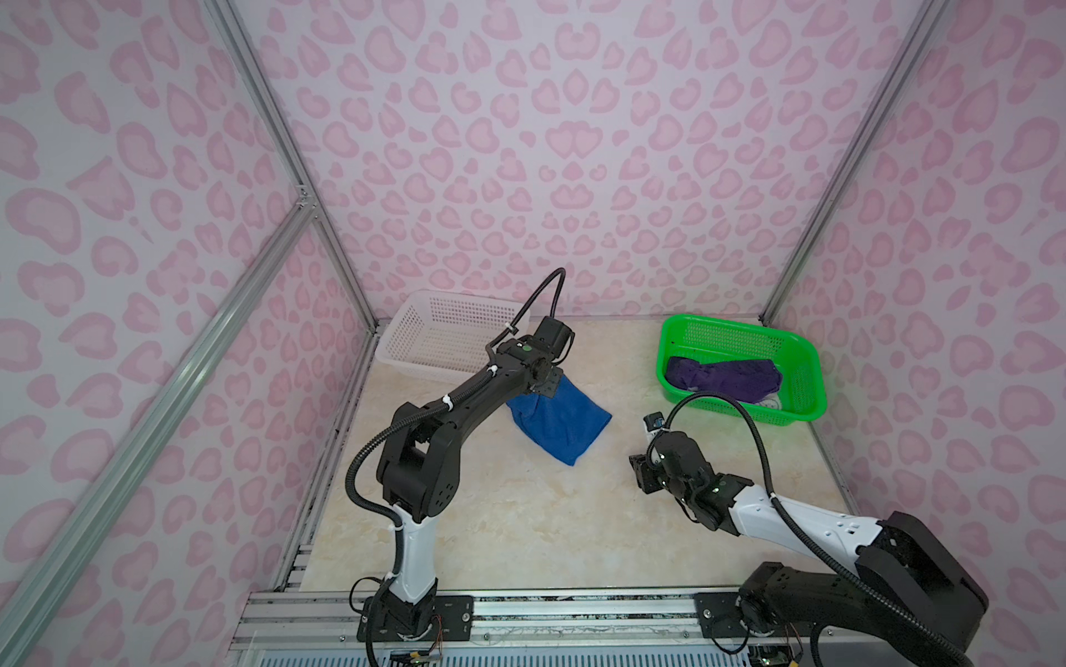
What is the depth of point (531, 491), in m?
0.908
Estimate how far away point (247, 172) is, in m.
0.779
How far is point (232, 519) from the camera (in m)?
0.743
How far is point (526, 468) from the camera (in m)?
0.941
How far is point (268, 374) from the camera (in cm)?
84.3
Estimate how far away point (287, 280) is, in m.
0.905
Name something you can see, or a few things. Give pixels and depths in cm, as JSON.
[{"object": "left diagonal aluminium strut", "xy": [295, 219], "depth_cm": 88.1}]
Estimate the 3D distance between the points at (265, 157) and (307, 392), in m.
0.504
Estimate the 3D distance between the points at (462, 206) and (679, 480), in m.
0.769
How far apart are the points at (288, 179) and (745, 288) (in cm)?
117.5
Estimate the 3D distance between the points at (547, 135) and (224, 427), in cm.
83.7
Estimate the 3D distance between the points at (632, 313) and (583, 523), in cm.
64.5
